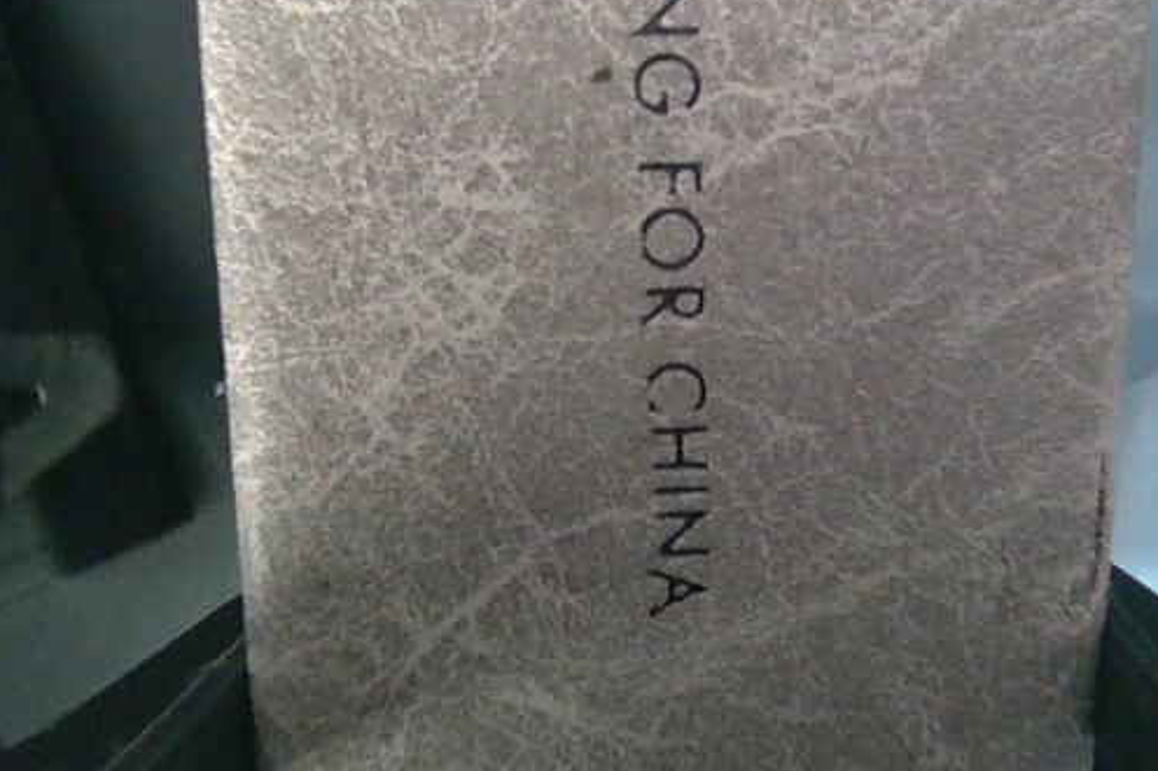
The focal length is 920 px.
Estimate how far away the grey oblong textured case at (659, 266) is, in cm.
6.5
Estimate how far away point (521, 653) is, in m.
0.067
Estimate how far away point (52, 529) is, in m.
0.207
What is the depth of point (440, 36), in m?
0.060
